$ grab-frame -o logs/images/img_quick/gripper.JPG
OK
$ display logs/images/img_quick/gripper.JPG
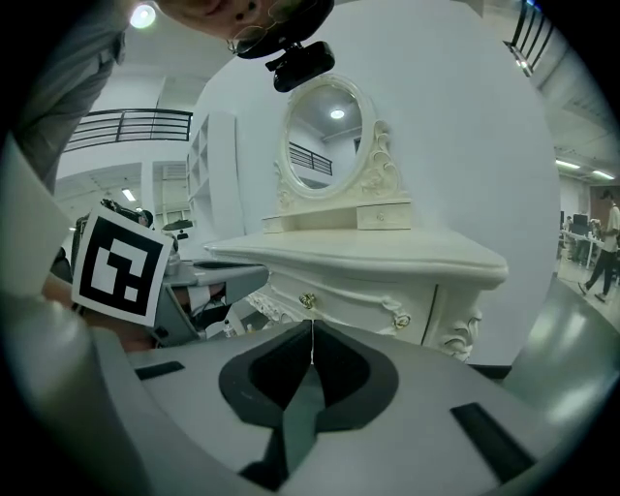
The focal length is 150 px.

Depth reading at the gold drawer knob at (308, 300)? 27.0 centimeters
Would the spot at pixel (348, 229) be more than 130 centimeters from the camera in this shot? No
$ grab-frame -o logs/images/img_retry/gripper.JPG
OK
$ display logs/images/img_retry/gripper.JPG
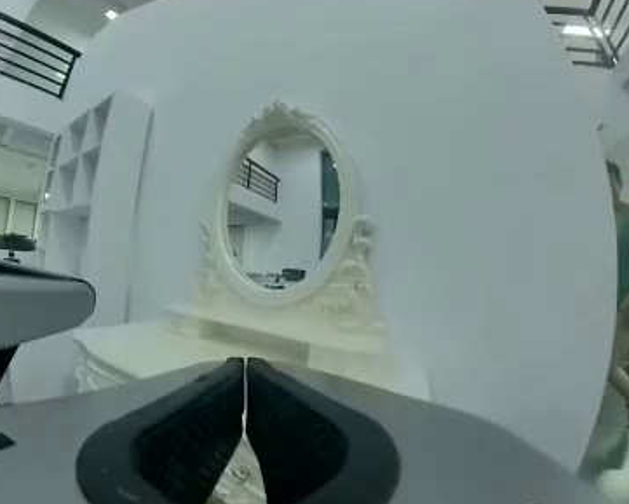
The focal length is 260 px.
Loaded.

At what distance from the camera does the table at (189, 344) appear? 76.1 centimeters
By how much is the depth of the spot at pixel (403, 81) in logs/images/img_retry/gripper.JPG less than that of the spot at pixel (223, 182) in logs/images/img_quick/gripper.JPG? 21.6 centimeters
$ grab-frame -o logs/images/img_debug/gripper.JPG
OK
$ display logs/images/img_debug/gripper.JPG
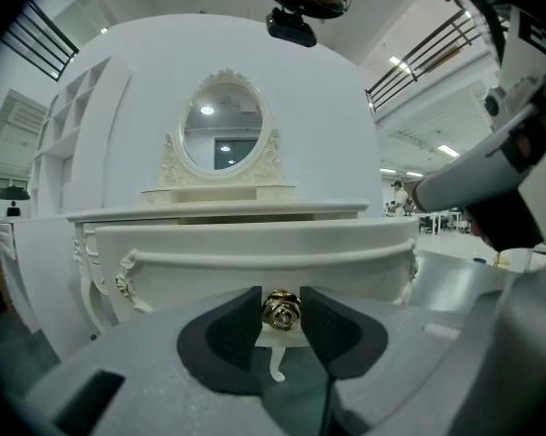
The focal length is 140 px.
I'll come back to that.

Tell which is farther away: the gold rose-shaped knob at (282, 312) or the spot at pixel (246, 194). The spot at pixel (246, 194)
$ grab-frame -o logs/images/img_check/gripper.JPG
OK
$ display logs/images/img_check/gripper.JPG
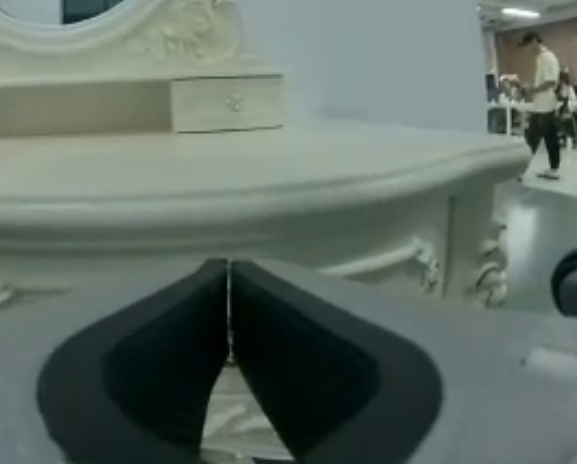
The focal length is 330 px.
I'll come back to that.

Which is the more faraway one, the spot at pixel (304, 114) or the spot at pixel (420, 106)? The spot at pixel (420, 106)
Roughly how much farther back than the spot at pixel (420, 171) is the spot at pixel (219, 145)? 11.8 centimeters
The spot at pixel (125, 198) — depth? 17.1 centimeters
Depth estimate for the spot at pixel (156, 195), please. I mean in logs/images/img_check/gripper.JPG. 17.5 centimeters
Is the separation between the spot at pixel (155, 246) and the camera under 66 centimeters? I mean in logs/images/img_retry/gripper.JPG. No
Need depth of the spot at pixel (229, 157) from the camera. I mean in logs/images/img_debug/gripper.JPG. 74.1 centimeters
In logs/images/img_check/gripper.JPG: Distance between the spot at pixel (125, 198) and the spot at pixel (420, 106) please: 77.6 centimeters
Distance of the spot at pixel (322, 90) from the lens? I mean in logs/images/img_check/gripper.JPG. 64.0 centimeters
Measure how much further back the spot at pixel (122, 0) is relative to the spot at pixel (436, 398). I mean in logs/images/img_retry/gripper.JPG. 172.7 centimeters
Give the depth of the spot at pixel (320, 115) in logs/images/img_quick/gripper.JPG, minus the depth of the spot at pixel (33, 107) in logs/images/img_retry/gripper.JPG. -99.6 centimeters
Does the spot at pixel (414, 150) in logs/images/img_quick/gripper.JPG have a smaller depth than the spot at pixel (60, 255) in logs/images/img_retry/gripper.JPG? Yes
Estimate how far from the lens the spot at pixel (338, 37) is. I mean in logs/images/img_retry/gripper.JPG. 87.2 centimeters
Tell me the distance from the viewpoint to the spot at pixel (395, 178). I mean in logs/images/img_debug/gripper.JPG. 495.8 centimeters
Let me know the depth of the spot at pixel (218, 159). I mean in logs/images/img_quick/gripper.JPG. 94.8 centimeters
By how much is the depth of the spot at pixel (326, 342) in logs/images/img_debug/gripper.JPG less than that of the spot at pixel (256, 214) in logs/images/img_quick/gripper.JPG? 97.3 centimeters
